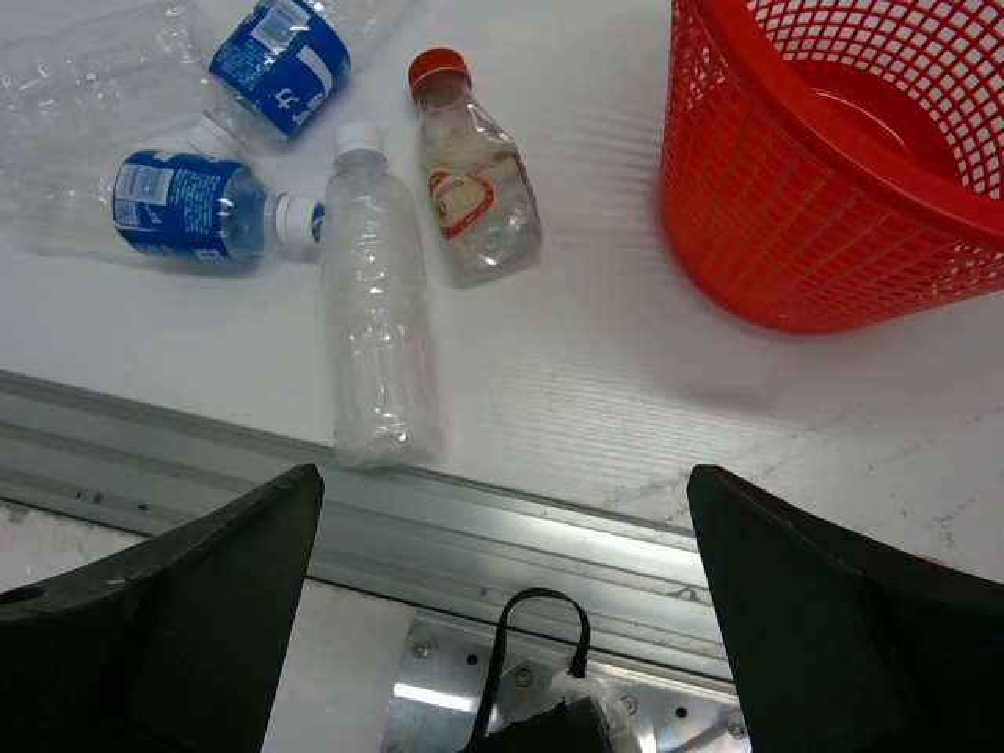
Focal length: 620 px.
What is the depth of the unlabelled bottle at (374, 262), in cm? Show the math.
Real span ≈ 20.4 cm
Edge pixels: (364, 125), (390, 463)
Apparent span = √((390 - 364)² + (463 - 125)²) = 339 px
Distance = focal length · real span / apparent span = 620 · 20.4 / 339 = 37.3 cm
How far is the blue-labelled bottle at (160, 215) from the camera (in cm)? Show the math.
Real span ≈ 6.1 cm
Edge pixels: (159, 152), (162, 255)
Apparent span = √((162 - 159)² + (255 - 152)²) = 103 px
Distance = focal length · real span / apparent span = 620 · 6.1 / 103 = 36.7 cm
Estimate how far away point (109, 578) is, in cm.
8.2
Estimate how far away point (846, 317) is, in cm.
31.4
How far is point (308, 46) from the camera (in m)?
0.377
